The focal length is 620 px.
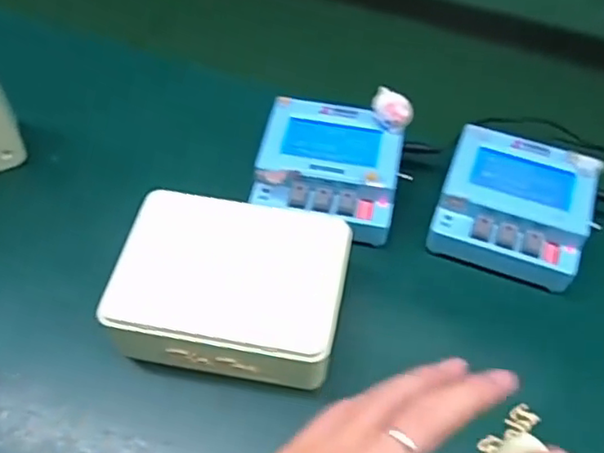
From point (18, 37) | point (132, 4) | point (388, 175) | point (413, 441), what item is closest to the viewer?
point (413, 441)

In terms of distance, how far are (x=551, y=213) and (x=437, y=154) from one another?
103mm

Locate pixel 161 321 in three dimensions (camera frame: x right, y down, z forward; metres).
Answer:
(-0.086, 0.058, 0.383)

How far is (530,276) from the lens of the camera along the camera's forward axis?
1.417 feet

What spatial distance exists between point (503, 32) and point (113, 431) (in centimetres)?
60.8

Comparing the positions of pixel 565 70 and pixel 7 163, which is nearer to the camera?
pixel 7 163

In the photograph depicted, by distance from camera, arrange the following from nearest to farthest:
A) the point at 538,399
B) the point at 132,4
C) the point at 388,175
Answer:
the point at 538,399 → the point at 388,175 → the point at 132,4

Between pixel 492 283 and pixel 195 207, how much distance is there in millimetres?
218

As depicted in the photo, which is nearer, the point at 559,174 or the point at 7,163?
the point at 559,174

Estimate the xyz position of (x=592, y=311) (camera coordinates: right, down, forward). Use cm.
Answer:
(20.2, 5.9, 42.6)

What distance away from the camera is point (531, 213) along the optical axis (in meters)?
0.427

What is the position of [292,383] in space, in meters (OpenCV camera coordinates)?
(-0.006, 0.099, 0.394)

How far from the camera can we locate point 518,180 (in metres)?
0.447

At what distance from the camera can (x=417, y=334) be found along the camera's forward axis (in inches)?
16.83

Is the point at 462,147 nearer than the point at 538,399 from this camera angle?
No

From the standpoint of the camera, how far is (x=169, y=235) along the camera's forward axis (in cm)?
41.1

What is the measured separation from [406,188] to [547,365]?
0.161 m

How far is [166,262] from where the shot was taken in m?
0.401

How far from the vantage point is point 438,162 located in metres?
0.483

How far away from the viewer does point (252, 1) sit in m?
0.715

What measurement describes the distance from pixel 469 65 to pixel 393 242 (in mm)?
345

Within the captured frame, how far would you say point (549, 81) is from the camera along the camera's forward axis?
2.209ft

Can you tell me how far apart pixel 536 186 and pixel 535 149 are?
0.114ft
